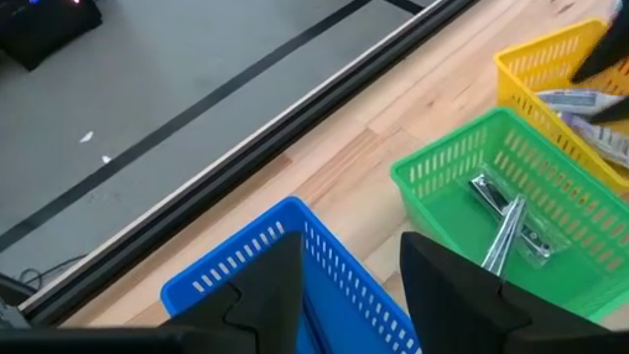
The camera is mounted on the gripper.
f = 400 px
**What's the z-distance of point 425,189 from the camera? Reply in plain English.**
Maybe 12.8 inches.

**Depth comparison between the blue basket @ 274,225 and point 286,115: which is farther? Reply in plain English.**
Point 286,115 lies farther out.

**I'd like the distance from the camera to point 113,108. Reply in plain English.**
Approximately 66.9 inches.

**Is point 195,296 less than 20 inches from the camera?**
yes

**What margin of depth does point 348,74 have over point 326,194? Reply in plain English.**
2.2 inches farther.

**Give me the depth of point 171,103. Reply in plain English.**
Roughly 66.0 inches.

